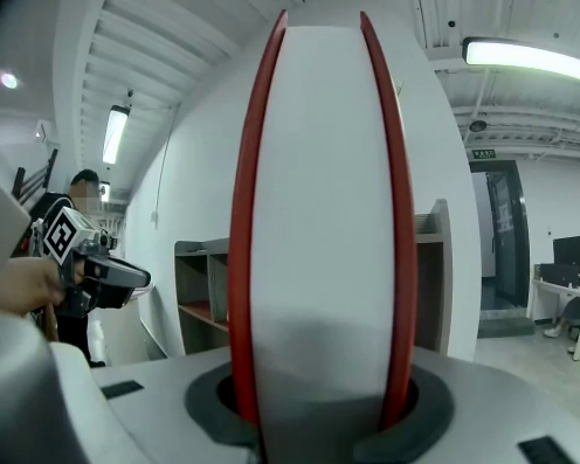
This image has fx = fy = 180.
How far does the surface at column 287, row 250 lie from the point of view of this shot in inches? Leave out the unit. 2.5
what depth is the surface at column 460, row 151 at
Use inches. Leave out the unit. 10.1
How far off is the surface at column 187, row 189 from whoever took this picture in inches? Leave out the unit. 40.6
